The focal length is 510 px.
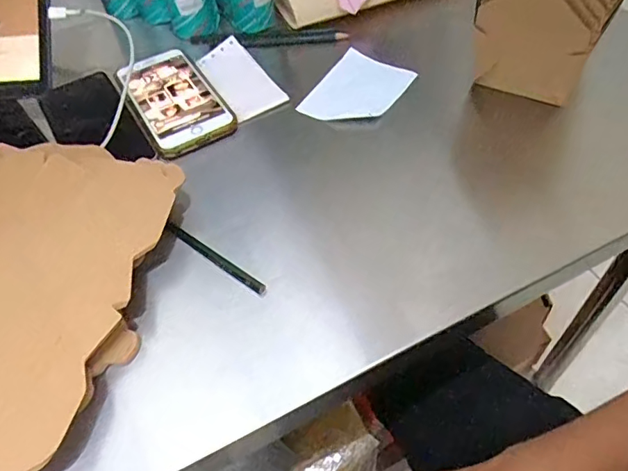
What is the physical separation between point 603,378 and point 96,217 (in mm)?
1034

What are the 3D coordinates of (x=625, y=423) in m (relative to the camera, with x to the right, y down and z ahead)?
(0.208, 0.125, 0.340)

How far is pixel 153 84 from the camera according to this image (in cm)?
53.6

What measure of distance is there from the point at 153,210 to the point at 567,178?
443 mm

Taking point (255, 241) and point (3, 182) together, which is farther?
point (255, 241)

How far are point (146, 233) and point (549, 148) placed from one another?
423mm

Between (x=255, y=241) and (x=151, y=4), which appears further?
(x=255, y=241)

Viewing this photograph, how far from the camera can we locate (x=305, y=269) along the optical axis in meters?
0.73

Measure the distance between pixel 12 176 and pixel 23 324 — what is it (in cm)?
14.2

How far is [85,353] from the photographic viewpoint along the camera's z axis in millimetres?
343

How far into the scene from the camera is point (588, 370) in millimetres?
1045

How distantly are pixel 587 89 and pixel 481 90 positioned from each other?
96mm

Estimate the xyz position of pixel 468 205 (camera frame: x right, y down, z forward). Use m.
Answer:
(0.194, -0.037, 0.640)

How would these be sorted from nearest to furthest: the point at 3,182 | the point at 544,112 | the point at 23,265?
the point at 23,265 < the point at 3,182 < the point at 544,112

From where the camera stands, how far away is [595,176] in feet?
1.82

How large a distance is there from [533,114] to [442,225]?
19.1cm

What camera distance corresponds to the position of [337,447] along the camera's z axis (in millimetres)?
585

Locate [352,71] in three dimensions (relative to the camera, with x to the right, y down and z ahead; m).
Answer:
(0.041, -0.176, 0.547)

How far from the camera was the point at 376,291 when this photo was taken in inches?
28.86

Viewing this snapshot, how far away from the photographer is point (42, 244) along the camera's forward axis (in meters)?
0.39

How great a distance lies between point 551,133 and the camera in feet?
1.74

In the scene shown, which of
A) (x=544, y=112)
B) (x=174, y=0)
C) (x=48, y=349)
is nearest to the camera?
(x=48, y=349)

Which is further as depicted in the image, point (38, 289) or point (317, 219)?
point (317, 219)
